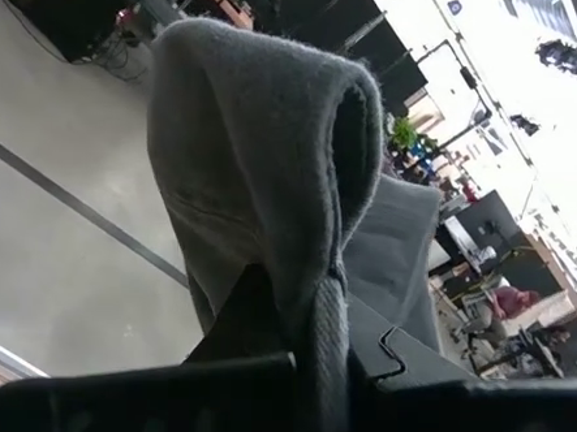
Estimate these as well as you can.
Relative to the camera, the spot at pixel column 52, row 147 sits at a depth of 1.81 meters.
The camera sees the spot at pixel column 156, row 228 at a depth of 2.08 meters.
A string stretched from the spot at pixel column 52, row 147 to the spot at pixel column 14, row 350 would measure 0.97 meters.
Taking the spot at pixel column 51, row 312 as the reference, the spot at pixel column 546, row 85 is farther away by 2.63 meters.
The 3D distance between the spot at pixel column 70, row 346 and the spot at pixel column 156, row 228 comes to 0.83 meters.
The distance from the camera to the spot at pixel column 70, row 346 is 1.33 meters.
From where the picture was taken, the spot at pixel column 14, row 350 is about 1.18 meters away.
